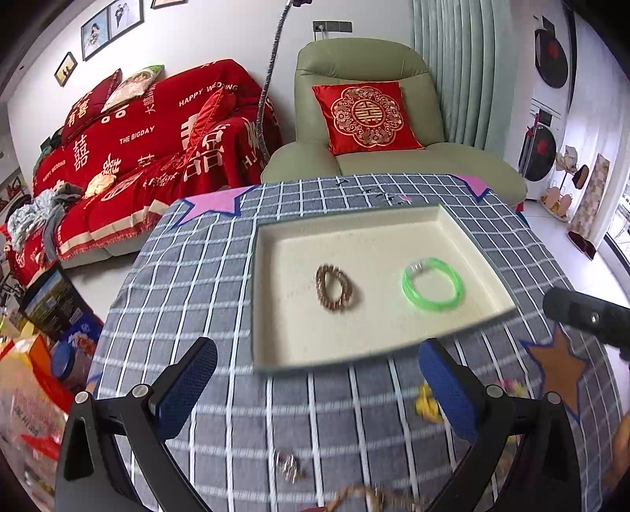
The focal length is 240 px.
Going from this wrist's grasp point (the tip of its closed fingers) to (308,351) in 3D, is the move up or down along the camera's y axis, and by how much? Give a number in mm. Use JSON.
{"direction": "down", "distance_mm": 46}

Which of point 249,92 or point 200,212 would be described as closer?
point 200,212

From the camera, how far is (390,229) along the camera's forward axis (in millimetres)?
353

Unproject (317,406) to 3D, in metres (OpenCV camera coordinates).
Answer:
(-0.001, 0.121, 0.191)

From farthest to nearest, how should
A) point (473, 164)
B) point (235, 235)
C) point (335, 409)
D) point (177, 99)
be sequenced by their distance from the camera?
point (177, 99)
point (473, 164)
point (235, 235)
point (335, 409)

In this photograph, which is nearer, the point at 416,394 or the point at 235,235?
the point at 416,394

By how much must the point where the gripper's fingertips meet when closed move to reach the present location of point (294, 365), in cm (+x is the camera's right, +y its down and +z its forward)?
(-1.9, 4.5, 5.9)

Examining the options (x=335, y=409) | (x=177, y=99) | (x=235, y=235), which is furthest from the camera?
(x=177, y=99)

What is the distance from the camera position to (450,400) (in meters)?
0.07

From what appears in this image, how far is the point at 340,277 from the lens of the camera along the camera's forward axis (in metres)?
0.27

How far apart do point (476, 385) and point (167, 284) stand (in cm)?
36.5

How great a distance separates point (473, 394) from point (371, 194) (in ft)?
1.36

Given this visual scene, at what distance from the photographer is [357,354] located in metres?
0.21

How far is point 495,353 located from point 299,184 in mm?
449

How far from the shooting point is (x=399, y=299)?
0.26 meters

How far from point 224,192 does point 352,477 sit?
0.54 m

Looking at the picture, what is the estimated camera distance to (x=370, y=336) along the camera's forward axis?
23.5cm

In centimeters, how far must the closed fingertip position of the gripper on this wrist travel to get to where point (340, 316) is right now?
12.7

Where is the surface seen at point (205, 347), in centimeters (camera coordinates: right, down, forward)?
(-4.9, 3.3, 9.3)

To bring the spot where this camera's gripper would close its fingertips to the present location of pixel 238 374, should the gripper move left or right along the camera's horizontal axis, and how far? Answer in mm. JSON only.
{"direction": "left", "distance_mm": 79}

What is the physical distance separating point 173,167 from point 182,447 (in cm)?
113.0

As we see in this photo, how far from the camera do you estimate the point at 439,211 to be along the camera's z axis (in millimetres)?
349

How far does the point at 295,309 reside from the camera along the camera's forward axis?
0.869 feet

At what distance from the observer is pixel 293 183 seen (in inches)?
19.22

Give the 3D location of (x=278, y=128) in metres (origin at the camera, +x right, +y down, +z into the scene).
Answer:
(-0.247, -0.874, 1.317)

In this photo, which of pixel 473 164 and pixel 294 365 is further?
pixel 473 164

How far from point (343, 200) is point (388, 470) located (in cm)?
40.0
